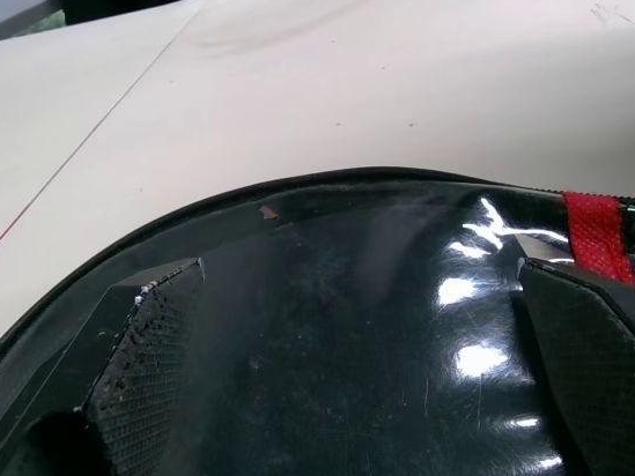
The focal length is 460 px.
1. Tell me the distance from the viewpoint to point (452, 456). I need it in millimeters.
Around 88 mm.
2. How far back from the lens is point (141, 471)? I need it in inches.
That's 2.8 in.
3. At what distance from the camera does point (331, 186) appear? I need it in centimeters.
The depth is 14.4 cm.
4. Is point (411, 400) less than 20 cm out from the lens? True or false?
True
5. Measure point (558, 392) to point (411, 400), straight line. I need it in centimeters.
About 2.9 cm apart.
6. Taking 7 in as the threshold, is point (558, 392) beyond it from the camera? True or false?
False
